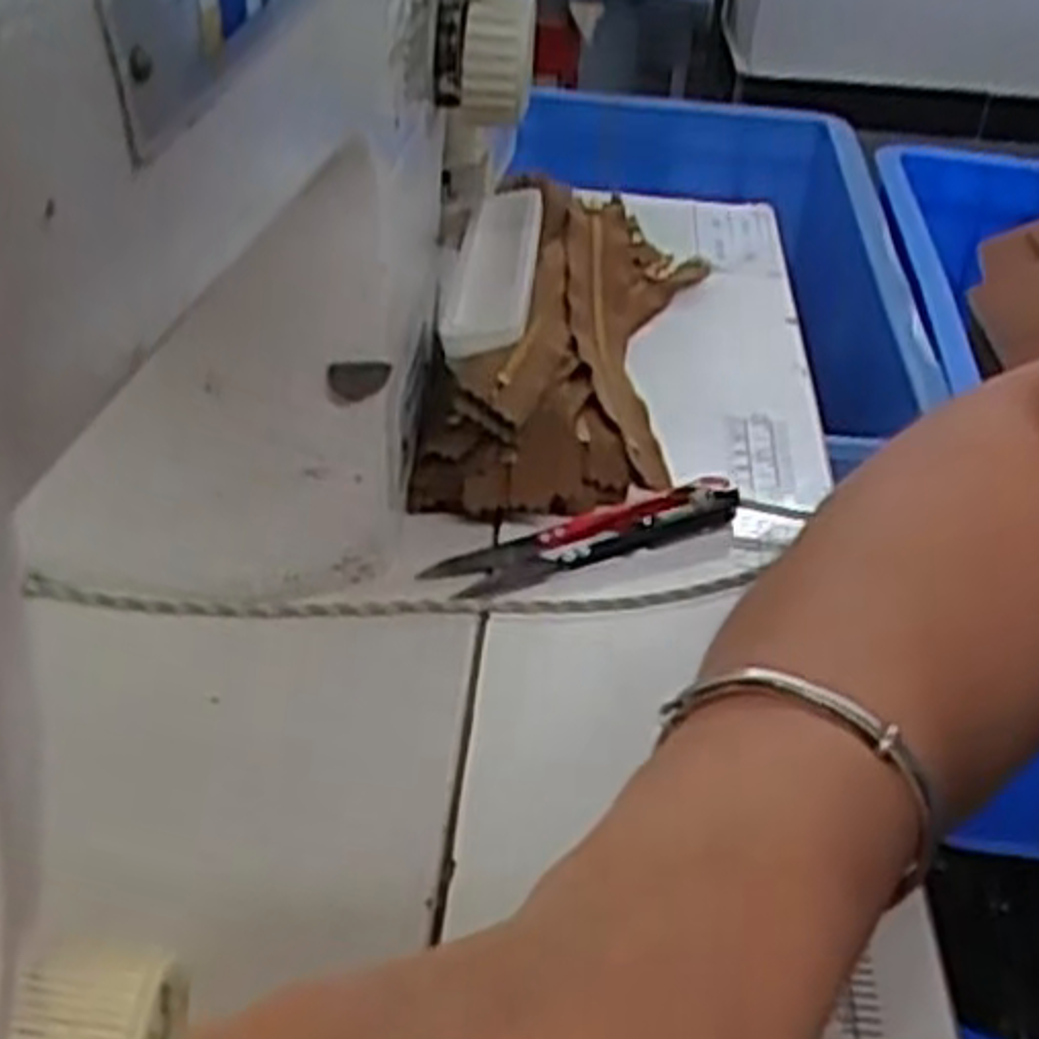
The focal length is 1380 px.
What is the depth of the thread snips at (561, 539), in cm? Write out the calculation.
Opposite edges: (422, 579), (732, 486)
Real size ≈ 10.1 cm
Apparent size = √((732 − 422)² + (579 − 486)²) = 324 px
Depth = focal length × real size / apparent size = 1380 × 10.1 / 324 = 43.0 cm
